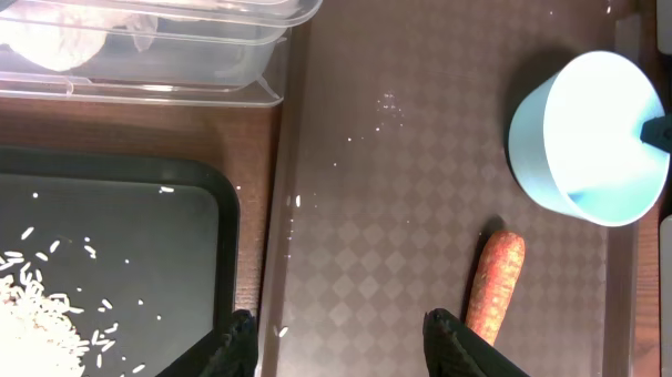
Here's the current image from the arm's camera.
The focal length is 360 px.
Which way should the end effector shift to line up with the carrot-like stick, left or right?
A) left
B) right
B)

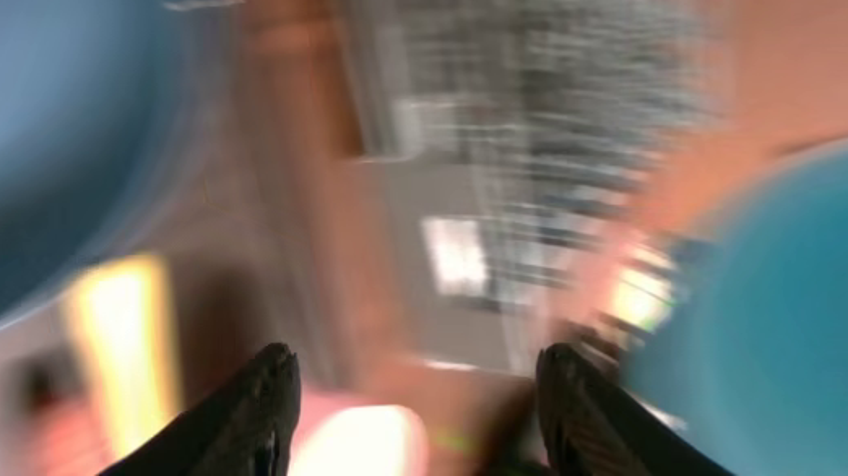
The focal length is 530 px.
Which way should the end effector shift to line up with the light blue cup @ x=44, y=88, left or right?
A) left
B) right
A)

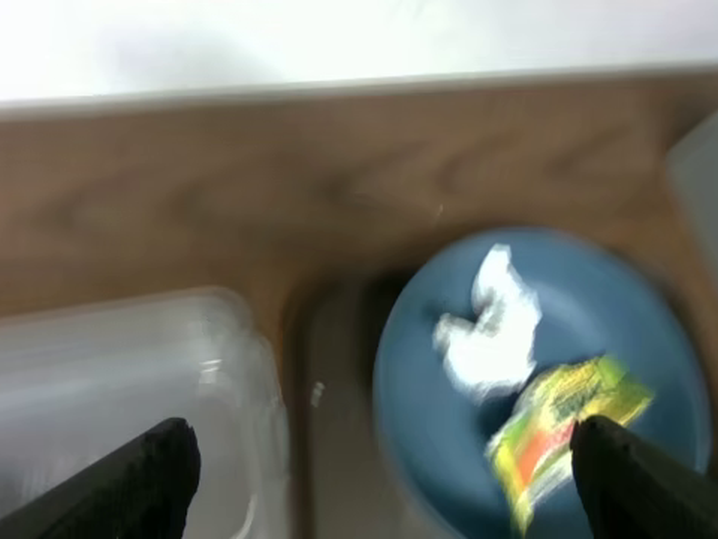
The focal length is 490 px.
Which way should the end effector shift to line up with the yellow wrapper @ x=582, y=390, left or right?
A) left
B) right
B)

